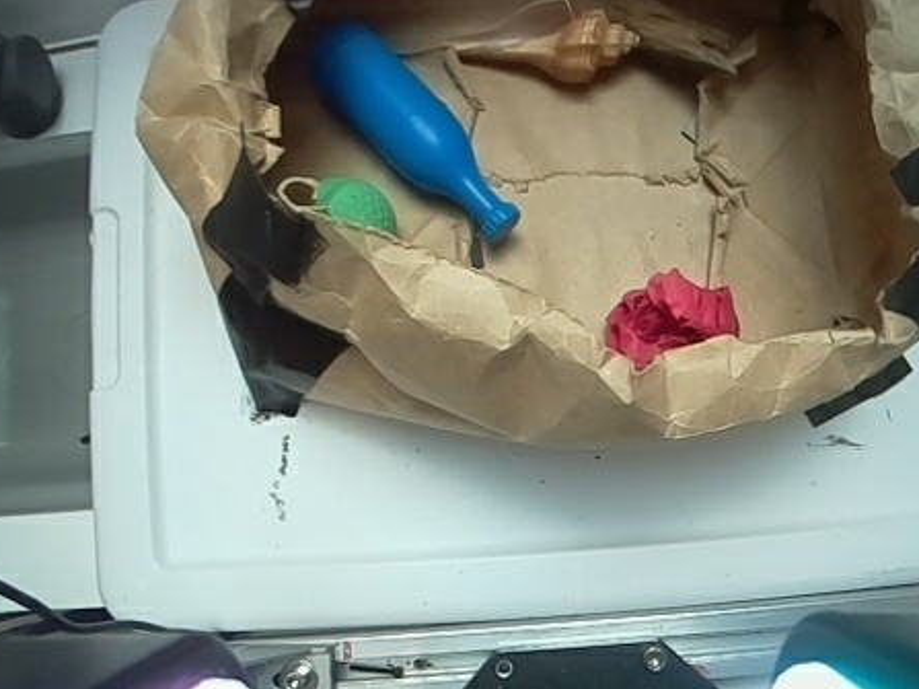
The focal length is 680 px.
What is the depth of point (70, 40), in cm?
33.1
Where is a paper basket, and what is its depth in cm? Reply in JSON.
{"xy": [549, 373], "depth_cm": 18.4}
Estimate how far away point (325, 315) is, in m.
0.20
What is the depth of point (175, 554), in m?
0.29
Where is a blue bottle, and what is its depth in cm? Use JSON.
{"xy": [410, 130], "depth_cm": 27.4}
